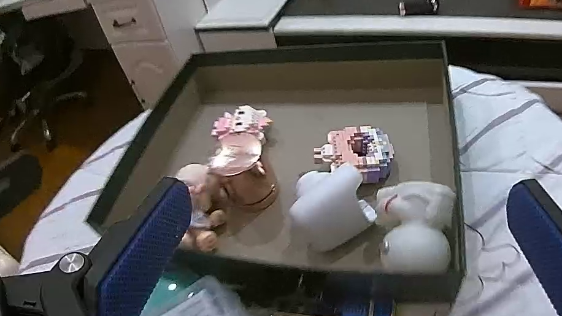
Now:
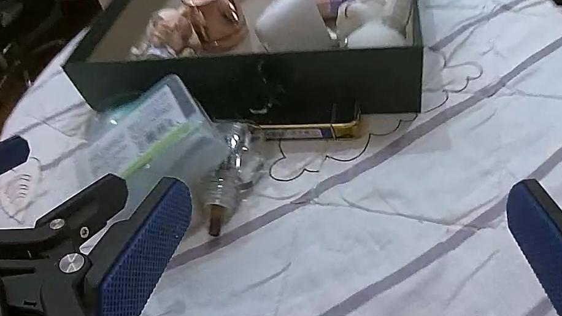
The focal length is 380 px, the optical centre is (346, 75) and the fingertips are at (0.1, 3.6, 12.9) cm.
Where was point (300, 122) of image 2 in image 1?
out of view
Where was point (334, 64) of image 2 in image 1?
[374, 279]
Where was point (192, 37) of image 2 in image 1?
[220, 193]
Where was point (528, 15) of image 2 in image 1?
out of view
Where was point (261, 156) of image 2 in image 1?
out of view
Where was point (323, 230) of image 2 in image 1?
out of view
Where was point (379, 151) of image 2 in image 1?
out of view
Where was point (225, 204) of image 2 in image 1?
out of view
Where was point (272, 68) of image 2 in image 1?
[311, 279]
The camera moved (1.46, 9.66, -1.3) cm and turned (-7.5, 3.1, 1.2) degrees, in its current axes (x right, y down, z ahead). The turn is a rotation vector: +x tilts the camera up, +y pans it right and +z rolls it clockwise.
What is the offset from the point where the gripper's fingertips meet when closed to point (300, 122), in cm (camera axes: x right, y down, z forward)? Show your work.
In image 1: out of view, so can't triangulate
Depth by eye ≈ 23.5 cm
Right of the camera = (x - centre x) · depth / focal length = (300 - 346) · 23.5 / 380 = -2.8 cm
Down from the camera = (y - centre y) · depth / focal length = (122 - 75) · 23.5 / 380 = 2.9 cm
Offset = (right, down, depth) - fingertips = (-2.8, 2.9, 23.5) - (0.1, 3.6, 12.9) = (-2.9, -0.7, 10.6) cm
Is that point where the fingertips would close? no
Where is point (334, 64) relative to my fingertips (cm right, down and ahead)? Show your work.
In image 1: (374, 279)
Lens distortion: too large to triangulate
Depth by eye ≈ 21.9 cm
Right of the camera = (x - centre x) · depth / focal length = (334 - 346) · 21.9 / 380 = -0.7 cm
Down from the camera = (y - centre y) · depth / focal length = (64 - 75) · 21.9 / 380 = -0.6 cm
Offset = (right, down, depth) - fingertips = (-0.7, -0.6, 21.9) - (0.1, 3.6, 12.9) = (-0.8, -4.2, 9.0) cm
Is that point where the fingertips would close? no
